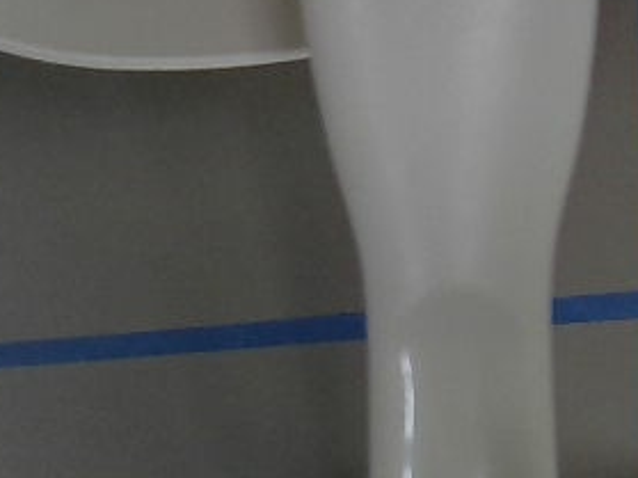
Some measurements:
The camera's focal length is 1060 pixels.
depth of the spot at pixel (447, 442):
12.6 cm
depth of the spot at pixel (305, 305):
32.8 cm
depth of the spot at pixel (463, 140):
12.8 cm
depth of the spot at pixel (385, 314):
13.2 cm
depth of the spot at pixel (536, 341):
13.0 cm
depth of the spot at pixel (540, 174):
13.1 cm
